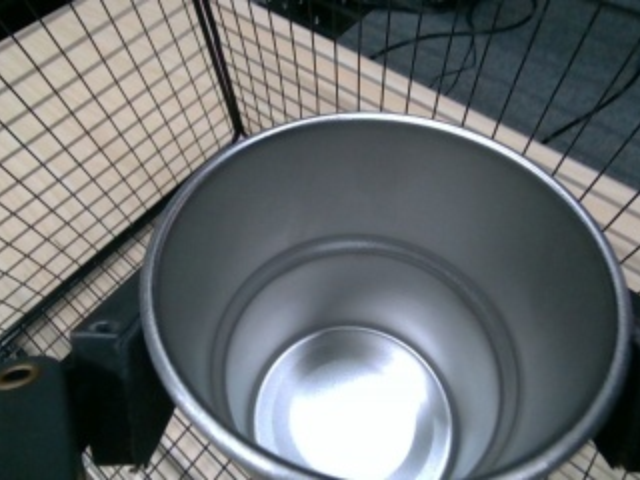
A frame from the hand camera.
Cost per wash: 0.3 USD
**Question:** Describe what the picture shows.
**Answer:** An empty silver metal cup is seen from above between dark gripper fingers, with a black wire mesh basket around it and a pale wooden surface beneath.

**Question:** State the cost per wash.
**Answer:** 0.3 USD

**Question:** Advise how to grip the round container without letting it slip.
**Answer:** Hold it firmly on opposite sides and keep it upright, since smooth metal can slide.

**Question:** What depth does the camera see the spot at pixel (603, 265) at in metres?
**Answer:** I'd estimate 0.067 meters.

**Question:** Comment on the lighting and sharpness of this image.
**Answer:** The image is slightly soft and grainy, with a bright, washed-out glare in one spot.

